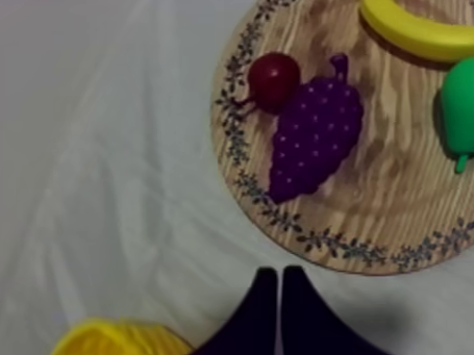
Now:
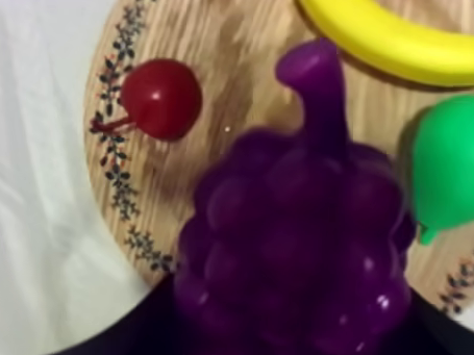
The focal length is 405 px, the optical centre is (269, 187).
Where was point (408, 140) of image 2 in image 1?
[438, 98]
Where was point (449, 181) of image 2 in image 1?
[464, 104]
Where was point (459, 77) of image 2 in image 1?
[465, 51]
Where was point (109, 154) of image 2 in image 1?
[229, 118]
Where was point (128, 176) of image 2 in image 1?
[243, 133]
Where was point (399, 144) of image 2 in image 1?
[433, 103]
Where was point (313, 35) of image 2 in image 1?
[372, 40]
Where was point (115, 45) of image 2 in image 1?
[239, 46]
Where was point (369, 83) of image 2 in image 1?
[410, 68]
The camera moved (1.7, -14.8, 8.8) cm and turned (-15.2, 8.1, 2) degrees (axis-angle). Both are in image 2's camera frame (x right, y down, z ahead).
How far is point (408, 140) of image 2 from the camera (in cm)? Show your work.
In image 1: (438, 98)
Lens distortion: too large to triangulate
Depth ≈ 24.9 cm
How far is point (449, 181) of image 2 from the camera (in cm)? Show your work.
In image 1: (464, 104)
Lens distortion: too large to triangulate
Depth ≈ 20.2 cm
